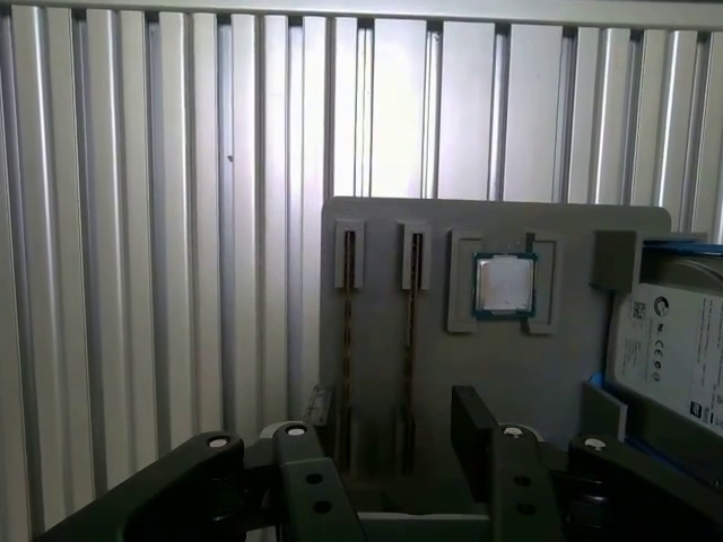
With columns numbered from the right edge, is the column shift that would bring the grey parts holder at (528, 367) to the centre negative or positive? positive
Moving the grey parts holder at (528, 367) which way, right or left, would make it more off-centre in the picture? right
